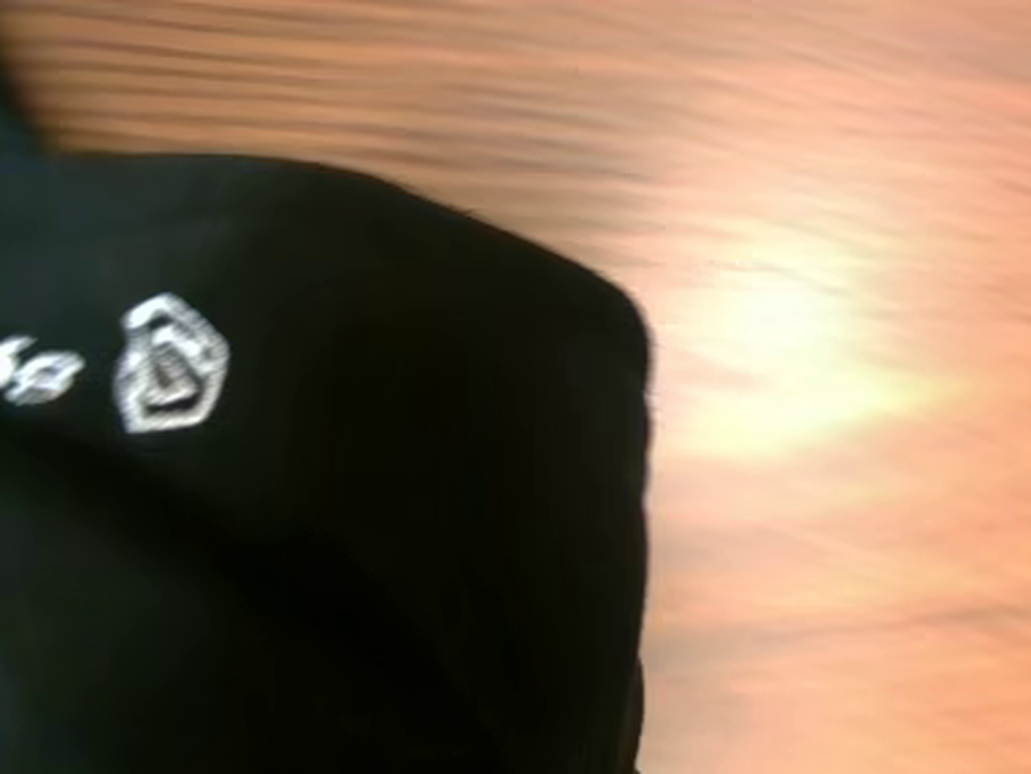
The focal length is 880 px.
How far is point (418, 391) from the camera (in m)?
0.180
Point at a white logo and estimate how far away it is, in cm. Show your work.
Location: (174, 366)
Edges: (171, 296), (171, 428)
Span in the image = 428 − 296 = 132 px
True span ≈ 2.6 cm
Depth = focal length × true span ÷ span in the image = 880 × 2.6 ÷ 132 = 17.3 cm
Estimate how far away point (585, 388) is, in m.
0.178
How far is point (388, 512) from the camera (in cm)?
18.0
